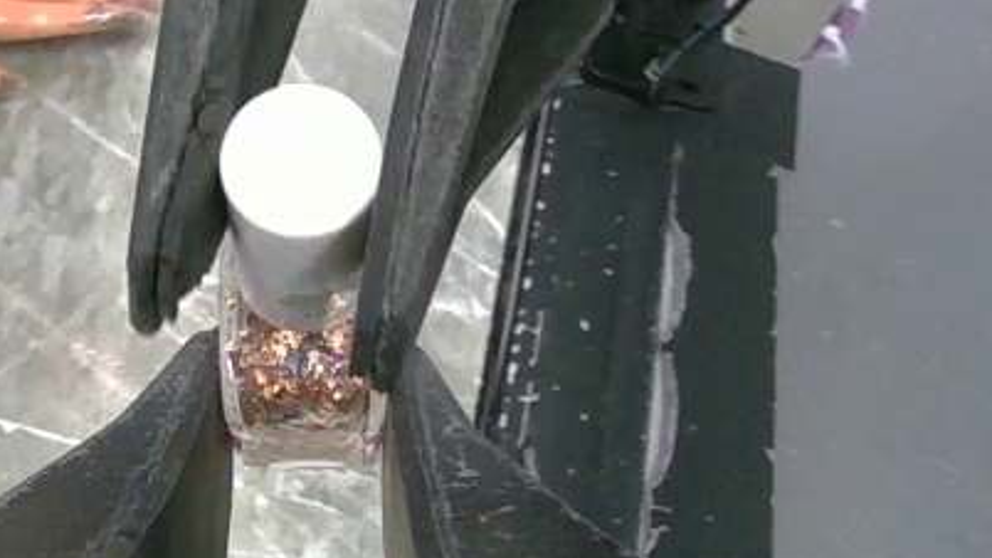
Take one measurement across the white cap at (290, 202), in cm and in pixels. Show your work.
True size ~ 1.3 cm
Opposite edges: (222, 189), (365, 218)
Size in pixels = sqrt((365 - 222)**2 + (218 - 189)**2) = 146 px
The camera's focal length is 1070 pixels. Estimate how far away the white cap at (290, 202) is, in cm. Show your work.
Depth = focal length * true size / size in pixels = 1070 * 1.3 / 146 = 9.5 cm
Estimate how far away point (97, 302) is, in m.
0.422
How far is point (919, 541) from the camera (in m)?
0.434
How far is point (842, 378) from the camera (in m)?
0.464
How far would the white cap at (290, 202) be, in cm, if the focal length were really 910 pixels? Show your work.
Depth = focal length * true size / size in pixels = 910 * 1.3 / 146 = 8.1 cm
